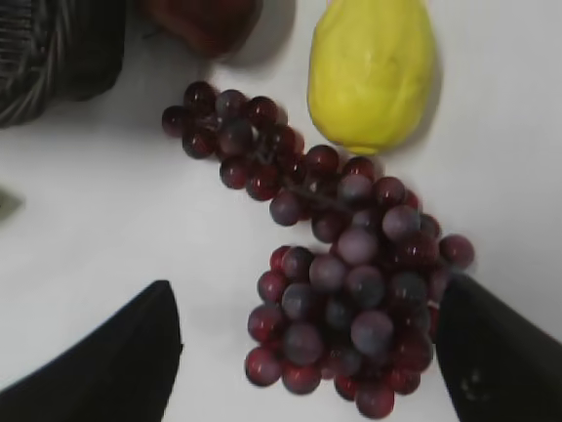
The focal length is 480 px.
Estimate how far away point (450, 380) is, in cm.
11.3
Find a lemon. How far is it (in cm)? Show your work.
Pixel: (371, 71)
Endpoints: (308, 77), (433, 77)
Span in pixels = 433 - 308 = 125 px
True span ≈ 6.1 cm
Distance = focal length × true span / span in pixels = 480 × 6.1 / 125 = 23.4 cm
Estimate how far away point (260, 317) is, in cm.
22.3
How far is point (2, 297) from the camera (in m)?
0.315
